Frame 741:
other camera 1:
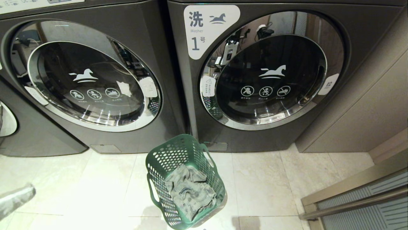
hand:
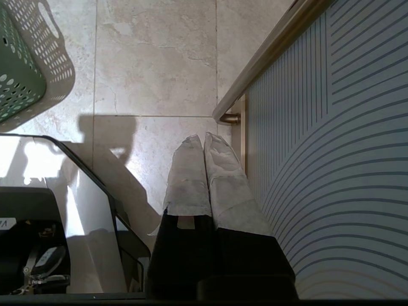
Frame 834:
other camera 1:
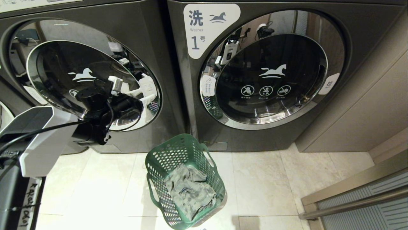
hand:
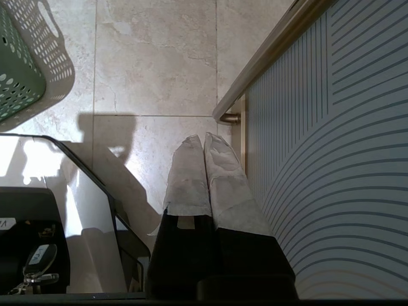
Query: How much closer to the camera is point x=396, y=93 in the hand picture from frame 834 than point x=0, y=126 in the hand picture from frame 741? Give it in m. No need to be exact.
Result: 0.43
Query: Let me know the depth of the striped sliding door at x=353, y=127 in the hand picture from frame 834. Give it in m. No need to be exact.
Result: 0.28
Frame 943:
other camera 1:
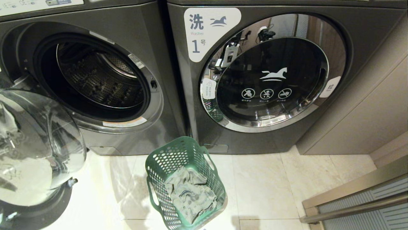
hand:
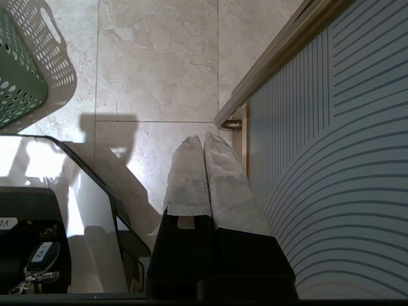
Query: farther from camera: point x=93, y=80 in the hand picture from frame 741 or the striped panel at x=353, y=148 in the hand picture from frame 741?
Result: point x=93, y=80 in the hand picture from frame 741
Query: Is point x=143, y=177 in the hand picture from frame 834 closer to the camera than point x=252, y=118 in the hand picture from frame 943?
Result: no
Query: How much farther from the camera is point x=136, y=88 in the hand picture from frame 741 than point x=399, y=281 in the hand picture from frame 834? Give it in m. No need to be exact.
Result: 0.49
